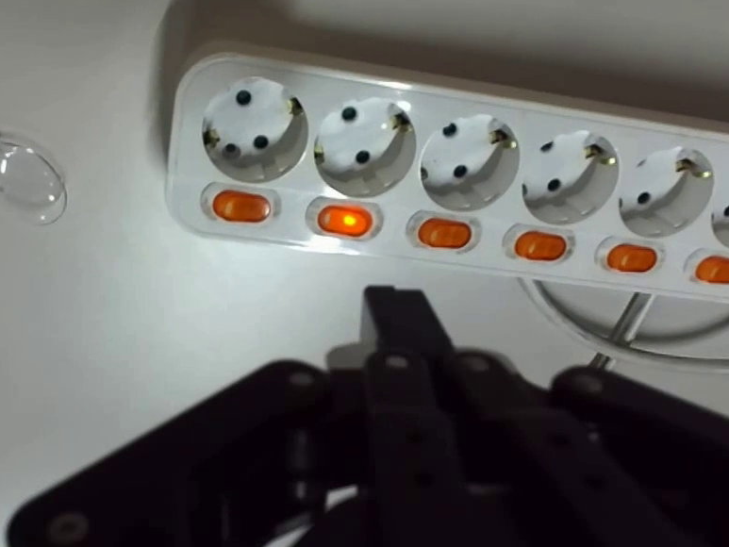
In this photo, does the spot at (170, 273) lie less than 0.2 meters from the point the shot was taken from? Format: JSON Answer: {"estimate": false}
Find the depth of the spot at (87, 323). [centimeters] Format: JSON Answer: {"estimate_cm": 31.1}
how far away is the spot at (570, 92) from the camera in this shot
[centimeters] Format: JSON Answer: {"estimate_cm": 32.0}
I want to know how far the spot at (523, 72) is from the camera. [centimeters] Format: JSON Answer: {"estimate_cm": 31.1}
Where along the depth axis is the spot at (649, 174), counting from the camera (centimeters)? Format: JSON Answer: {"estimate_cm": 30.7}
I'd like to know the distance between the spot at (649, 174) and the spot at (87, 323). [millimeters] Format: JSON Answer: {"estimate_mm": 256}
